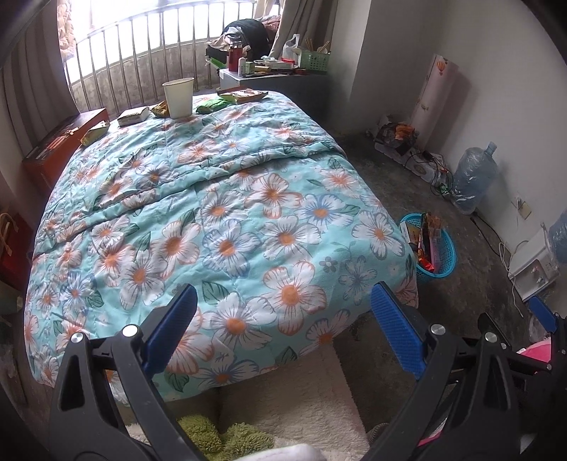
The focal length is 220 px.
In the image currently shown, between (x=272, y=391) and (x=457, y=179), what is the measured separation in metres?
1.480

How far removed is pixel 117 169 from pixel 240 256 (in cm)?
27.1

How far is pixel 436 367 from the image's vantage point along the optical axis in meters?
0.044

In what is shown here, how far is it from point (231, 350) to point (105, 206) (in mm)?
275

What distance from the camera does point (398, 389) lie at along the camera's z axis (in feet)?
1.657

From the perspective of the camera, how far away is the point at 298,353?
0.198m

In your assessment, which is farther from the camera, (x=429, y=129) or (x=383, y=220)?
(x=429, y=129)

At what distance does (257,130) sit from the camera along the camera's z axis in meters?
0.367

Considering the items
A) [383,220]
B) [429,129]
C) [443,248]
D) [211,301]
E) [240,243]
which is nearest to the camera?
[211,301]

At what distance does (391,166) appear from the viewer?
123.5cm

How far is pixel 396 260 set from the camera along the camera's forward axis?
0.238m

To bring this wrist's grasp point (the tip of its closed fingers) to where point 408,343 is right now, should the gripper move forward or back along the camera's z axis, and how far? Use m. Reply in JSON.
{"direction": "back", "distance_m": 0.064}

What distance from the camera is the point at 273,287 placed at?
208 mm

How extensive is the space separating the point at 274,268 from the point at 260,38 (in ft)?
5.467

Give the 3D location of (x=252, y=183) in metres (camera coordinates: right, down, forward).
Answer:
(-0.046, -0.059, 0.299)

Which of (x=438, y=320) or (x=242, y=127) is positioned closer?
(x=242, y=127)

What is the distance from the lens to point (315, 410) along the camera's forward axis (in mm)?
190

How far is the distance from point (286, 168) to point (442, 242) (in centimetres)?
68.1

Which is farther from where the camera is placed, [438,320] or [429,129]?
[429,129]

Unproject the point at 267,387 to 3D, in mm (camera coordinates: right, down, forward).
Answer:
(-22, 199, 214)

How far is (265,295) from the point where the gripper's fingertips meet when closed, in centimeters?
8.1

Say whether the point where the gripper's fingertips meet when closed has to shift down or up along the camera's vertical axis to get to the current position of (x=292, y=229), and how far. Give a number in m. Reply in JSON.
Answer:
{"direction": "up", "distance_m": 0.031}

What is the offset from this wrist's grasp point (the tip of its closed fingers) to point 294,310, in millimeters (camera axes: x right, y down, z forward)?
(9, 44, 63)

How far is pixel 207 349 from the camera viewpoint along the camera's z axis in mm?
161

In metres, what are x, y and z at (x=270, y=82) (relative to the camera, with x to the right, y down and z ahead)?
(-0.076, -0.753, 0.968)

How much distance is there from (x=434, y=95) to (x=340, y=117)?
2.248 feet

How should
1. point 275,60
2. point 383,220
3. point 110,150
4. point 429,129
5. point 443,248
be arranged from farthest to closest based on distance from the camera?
point 429,129
point 275,60
point 443,248
point 110,150
point 383,220
